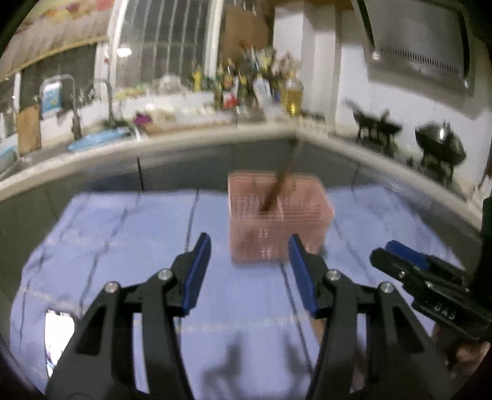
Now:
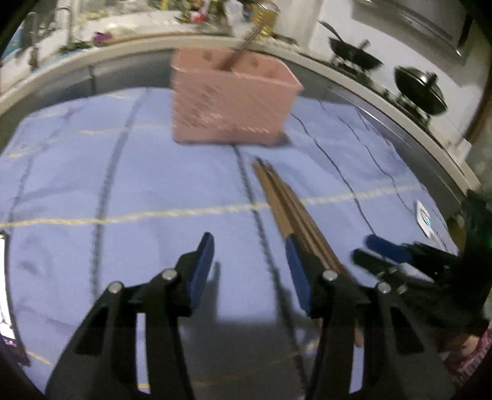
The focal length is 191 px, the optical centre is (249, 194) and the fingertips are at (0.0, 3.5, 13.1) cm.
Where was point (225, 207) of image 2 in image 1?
[271, 320]
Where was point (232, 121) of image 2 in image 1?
[278, 249]
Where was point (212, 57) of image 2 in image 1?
[257, 187]
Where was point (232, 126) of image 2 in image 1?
[279, 252]
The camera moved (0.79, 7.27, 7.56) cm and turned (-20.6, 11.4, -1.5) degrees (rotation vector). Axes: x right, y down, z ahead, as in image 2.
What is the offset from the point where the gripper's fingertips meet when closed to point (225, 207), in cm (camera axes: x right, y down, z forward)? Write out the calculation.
Same point in image 1: (271, 320)
Lens distortion: too large to triangulate
Estimated depth ≈ 19.5 cm
Right of the camera = (x − centre x) × depth / focal length = (225 − 249) × 19.5 / 191 = -2.5 cm
Down from the camera = (y − centre y) × depth / focal length = (207 − 194) × 19.5 / 191 = 1.3 cm
From the fingertips = (right, down, depth) − fingertips = (-2.5, 1.3, 19.5) − (0.0, 3.5, 13.1) = (-2.5, -2.2, 6.4) cm
Between the fingers? no
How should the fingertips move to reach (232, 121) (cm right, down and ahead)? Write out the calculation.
Same point in image 1: (278, 249)
Lens distortion: too large to triangulate
Estimated depth ≈ 23.2 cm
Right of the camera ≈ -2.2 cm
Down from the camera ≈ -9.5 cm
From the fingertips = (right, down, depth) − fingertips = (-2.2, -9.5, 23.2) − (0.0, 3.5, 13.1) = (-2.2, -13.0, 10.1) cm
Between the fingers? no
